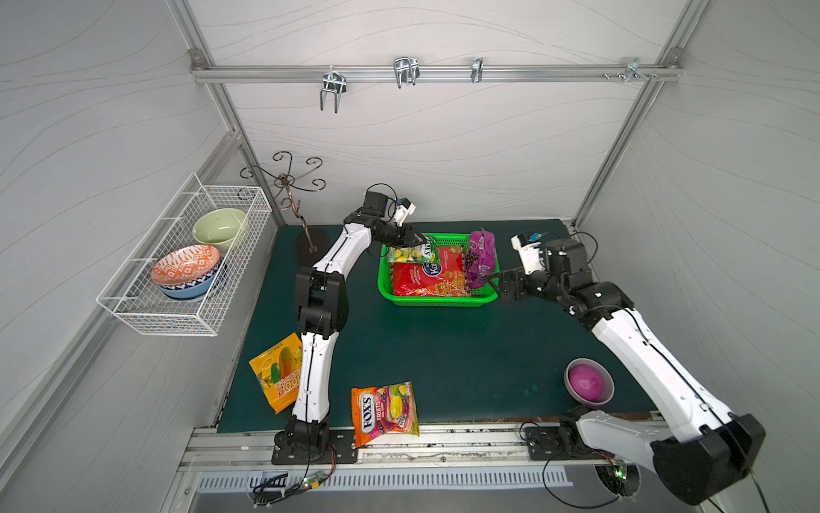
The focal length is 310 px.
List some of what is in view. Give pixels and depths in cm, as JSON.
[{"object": "orange Fox's candy bag", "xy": [378, 411], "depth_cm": 78.1}, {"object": "blue bowl", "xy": [196, 287], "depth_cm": 58.2}, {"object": "orange patterned bowl", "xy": [180, 265], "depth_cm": 64.2}, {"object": "copper wire stand", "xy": [283, 181], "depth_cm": 90.4}]
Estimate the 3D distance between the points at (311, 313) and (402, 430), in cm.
36.6
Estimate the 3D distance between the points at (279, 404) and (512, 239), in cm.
69.1
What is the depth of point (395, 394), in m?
0.800
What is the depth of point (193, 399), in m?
0.774
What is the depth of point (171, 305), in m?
0.644
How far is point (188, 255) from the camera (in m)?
0.649
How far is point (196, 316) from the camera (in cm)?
54.7
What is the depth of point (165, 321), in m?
0.562
